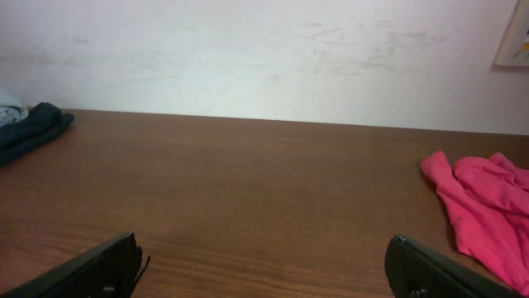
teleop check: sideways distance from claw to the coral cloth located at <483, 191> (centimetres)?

right 30.1 cm

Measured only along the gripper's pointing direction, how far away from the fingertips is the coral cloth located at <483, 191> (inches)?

roughly 9.3 in

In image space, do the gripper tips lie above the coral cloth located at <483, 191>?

no

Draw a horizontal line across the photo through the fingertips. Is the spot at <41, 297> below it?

yes

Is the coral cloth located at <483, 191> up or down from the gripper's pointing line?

down

